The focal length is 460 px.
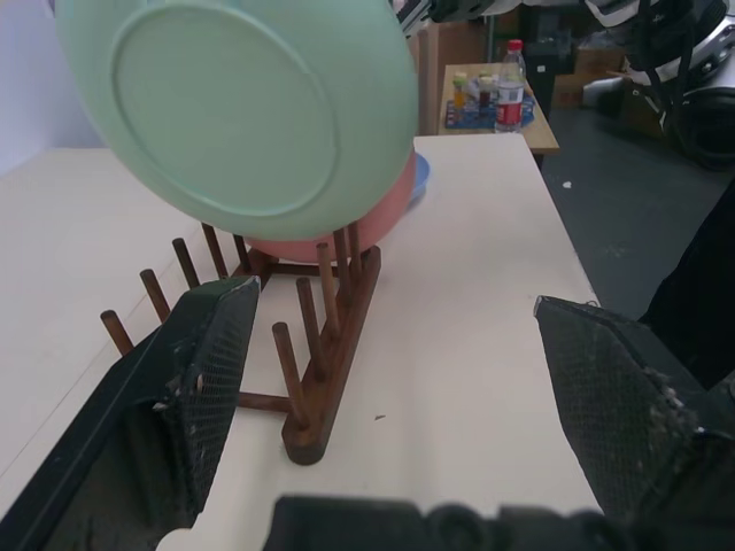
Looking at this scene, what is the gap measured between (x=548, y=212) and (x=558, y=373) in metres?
0.375

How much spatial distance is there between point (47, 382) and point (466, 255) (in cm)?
32.7

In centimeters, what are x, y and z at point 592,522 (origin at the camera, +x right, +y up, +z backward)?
(2.6, -2.9, -5.2)

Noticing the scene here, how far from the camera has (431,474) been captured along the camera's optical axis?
231mm

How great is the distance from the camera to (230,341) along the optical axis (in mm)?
82

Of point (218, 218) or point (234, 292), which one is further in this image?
point (218, 218)

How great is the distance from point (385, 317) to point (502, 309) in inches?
3.34

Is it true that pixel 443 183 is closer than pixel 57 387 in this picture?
No

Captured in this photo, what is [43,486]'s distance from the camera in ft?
0.176

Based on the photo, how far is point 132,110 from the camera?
0.651ft

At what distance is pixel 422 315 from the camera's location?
33.1cm

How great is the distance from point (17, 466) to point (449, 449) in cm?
24.4

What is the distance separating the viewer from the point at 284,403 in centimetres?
26.1

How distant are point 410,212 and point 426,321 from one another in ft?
0.536

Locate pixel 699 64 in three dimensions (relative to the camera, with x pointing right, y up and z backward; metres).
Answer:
(0.227, 0.146, -0.306)

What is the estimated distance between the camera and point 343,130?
0.194 meters

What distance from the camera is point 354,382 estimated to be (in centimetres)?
28.5

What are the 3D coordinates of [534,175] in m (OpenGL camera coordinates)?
(0.186, 0.114, -0.503)

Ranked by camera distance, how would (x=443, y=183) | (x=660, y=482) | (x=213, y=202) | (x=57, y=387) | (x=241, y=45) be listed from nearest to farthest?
(x=660, y=482), (x=241, y=45), (x=213, y=202), (x=57, y=387), (x=443, y=183)

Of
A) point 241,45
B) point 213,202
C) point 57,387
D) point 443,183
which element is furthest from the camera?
point 443,183

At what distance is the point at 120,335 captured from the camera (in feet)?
0.674

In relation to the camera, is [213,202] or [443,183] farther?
[443,183]
